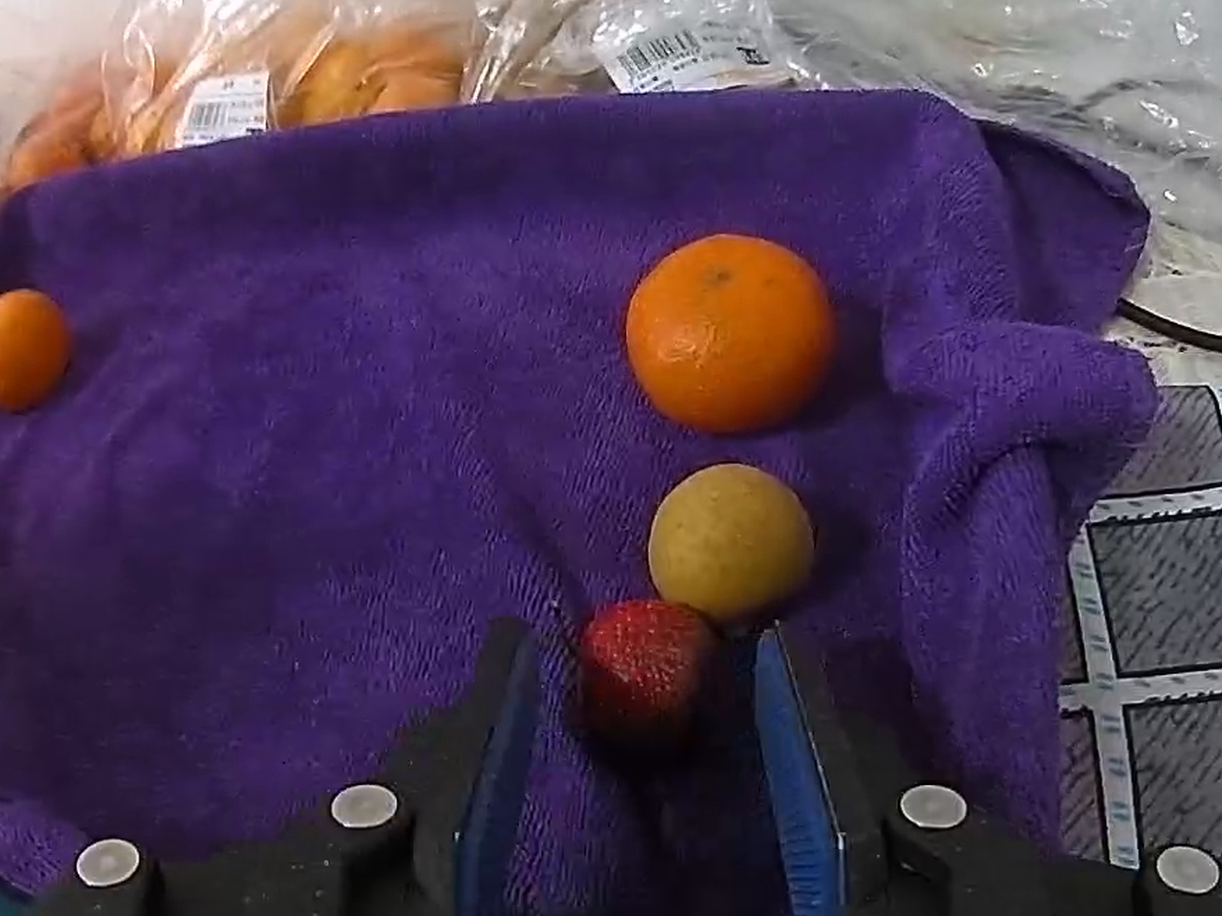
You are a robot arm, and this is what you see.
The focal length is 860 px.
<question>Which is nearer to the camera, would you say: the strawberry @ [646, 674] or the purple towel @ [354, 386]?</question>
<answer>the strawberry</answer>
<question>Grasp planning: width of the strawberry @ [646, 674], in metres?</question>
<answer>0.019 m</answer>
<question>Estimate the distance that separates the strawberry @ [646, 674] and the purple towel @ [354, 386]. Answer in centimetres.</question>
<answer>11.7 cm</answer>
